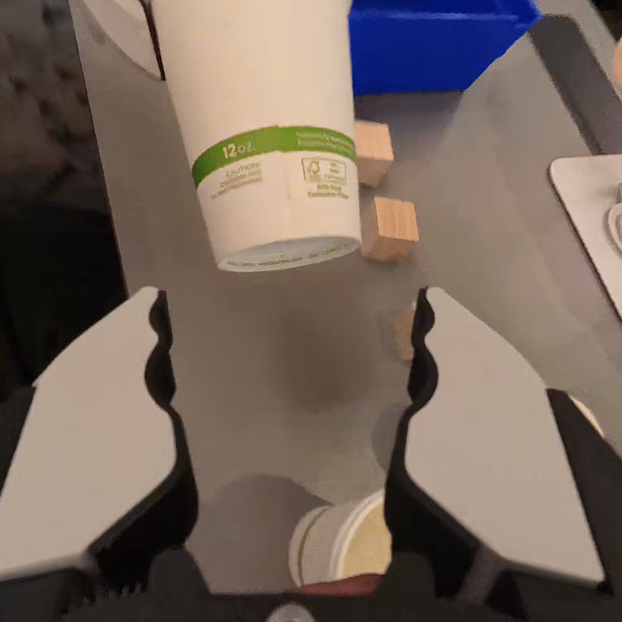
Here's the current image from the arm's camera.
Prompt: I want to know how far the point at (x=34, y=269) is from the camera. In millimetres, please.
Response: 459

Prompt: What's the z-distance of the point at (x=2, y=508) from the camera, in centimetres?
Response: 6.3

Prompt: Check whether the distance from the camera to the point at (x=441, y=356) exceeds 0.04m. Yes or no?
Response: yes

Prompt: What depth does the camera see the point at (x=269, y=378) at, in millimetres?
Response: 343

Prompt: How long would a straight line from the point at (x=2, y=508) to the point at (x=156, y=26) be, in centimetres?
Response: 18.1

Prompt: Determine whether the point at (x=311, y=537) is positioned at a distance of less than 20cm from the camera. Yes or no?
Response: no

